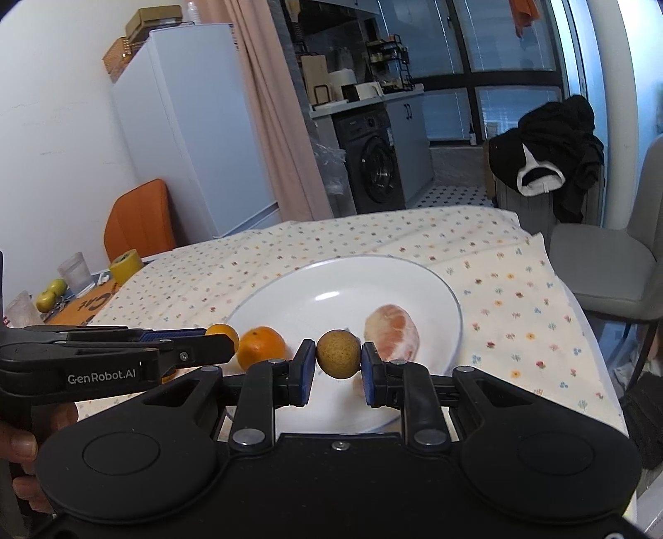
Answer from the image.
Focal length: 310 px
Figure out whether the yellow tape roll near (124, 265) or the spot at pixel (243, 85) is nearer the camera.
The yellow tape roll near (124, 265)
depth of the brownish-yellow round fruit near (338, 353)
Approx. 132 mm
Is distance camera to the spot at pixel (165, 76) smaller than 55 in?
Yep
